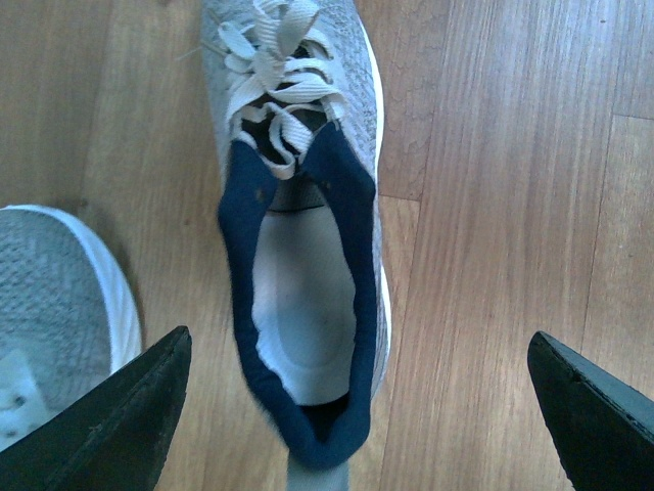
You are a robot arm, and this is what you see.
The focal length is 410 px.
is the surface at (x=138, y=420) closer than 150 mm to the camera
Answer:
Yes
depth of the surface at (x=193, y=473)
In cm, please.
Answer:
25.5 cm
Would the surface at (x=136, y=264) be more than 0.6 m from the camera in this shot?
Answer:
No
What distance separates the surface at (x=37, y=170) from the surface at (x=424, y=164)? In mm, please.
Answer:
245 mm
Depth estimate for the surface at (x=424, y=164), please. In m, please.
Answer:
0.254 m
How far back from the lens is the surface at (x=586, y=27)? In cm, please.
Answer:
25.8 cm
